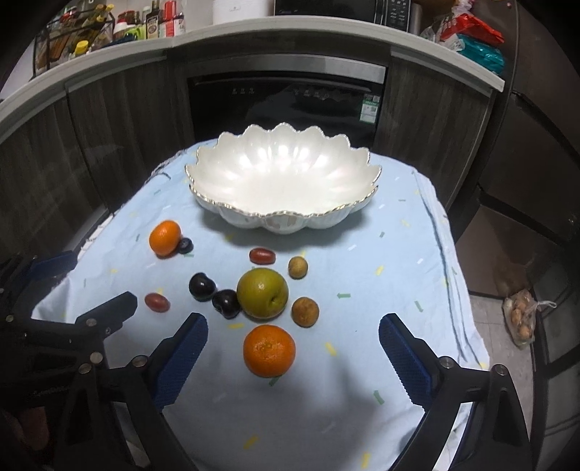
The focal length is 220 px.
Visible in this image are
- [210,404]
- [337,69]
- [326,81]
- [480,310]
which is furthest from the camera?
[480,310]

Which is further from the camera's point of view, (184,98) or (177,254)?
(184,98)

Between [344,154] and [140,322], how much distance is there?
15.64 inches

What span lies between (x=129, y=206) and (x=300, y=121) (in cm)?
49.7

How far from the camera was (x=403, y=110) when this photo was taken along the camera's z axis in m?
0.455

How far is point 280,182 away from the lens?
0.360 metres

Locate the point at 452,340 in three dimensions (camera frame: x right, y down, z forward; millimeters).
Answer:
(176, 99, 184)

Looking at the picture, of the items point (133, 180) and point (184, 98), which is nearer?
point (133, 180)

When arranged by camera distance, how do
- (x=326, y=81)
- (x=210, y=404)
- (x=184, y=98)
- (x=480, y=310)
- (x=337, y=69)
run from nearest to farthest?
(x=210, y=404)
(x=337, y=69)
(x=326, y=81)
(x=184, y=98)
(x=480, y=310)

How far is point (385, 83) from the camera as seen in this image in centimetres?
41.5

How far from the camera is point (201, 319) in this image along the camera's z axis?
102 millimetres

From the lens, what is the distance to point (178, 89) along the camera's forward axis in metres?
0.510

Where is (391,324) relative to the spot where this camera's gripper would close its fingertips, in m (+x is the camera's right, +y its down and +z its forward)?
(0.046, -0.001, -0.035)

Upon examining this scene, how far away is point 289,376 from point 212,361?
72mm

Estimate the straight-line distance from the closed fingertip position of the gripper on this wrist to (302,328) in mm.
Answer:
85

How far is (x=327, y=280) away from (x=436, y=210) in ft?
0.871

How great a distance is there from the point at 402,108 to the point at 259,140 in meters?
0.401

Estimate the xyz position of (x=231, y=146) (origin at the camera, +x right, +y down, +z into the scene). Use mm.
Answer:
(-113, -190, 362)

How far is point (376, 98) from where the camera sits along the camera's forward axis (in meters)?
0.452

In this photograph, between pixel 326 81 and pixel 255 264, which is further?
pixel 326 81

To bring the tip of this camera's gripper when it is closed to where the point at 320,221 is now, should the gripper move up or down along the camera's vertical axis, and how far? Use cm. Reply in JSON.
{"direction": "up", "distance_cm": 6.8}

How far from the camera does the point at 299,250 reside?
271 mm

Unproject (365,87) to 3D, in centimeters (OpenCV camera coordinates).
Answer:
(18.6, -42.4, 44.0)

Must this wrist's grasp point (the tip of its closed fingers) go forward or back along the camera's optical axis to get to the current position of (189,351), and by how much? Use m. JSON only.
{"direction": "back", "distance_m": 0.045}

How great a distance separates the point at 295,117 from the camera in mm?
557

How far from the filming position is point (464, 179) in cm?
53.4

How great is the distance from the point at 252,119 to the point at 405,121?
0.445 metres
